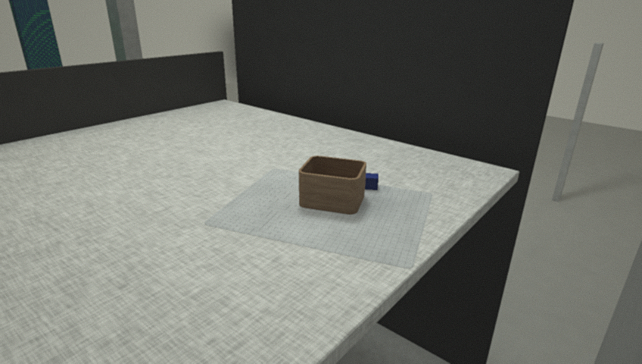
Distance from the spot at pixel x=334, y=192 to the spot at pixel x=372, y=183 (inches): 5.4 inches
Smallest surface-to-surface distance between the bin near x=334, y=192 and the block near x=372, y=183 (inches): 0.8 inches
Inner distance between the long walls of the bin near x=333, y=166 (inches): 3.7 inches
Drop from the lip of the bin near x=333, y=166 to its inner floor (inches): 2.7 inches
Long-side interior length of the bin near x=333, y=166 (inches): 4.3 inches
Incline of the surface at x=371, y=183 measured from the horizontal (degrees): 90 degrees
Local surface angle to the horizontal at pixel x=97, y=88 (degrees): 90 degrees
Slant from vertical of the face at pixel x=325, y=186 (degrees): 0 degrees
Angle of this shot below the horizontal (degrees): 24 degrees
